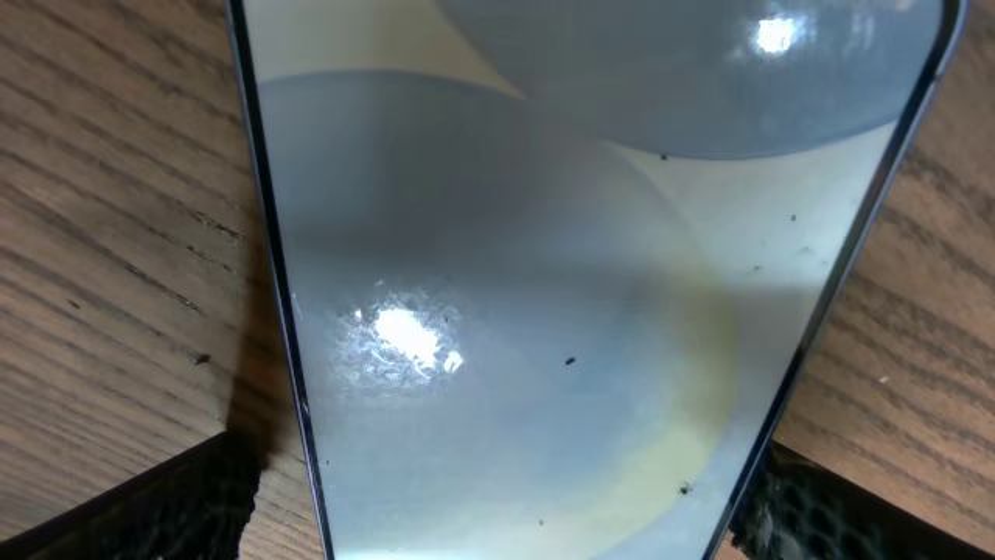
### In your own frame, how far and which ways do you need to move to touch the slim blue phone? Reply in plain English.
It's 0.011 meters to the right, 0.054 meters up and 0.000 meters back.

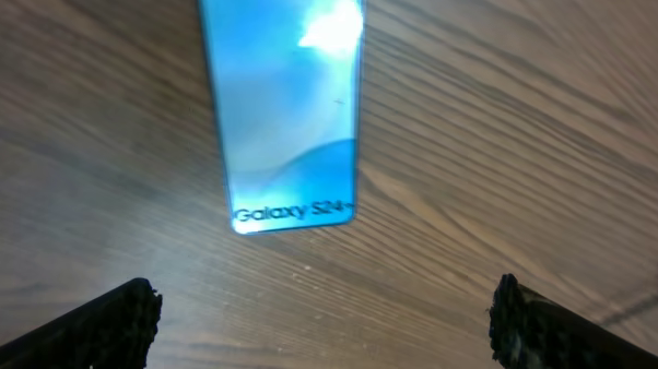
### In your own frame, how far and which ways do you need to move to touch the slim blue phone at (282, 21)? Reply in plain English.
It's 0.022 meters to the left, 0.063 meters up and 0.114 meters forward.

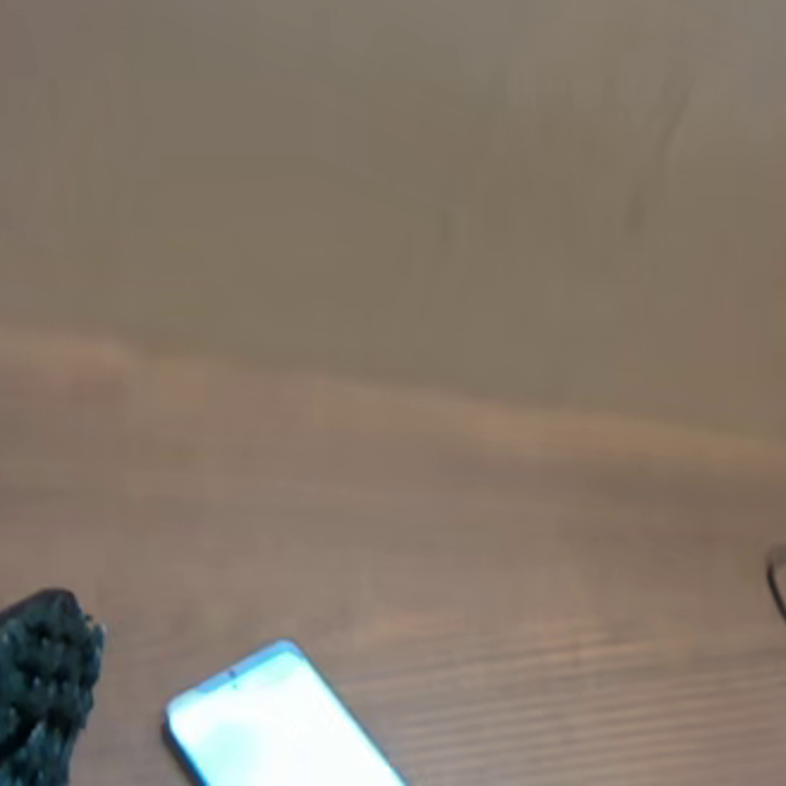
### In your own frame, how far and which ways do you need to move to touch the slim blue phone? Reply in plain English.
It's 0.096 meters to the left, 0.249 meters down and 0.181 meters forward.

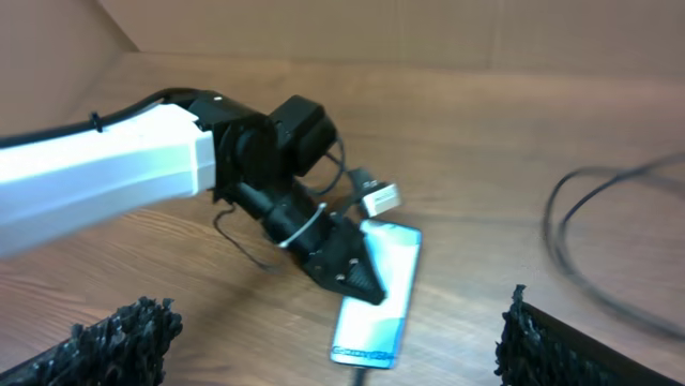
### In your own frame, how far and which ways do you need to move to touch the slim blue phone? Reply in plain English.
It's 0.032 meters to the right, 0.224 meters down and 0.213 meters forward.

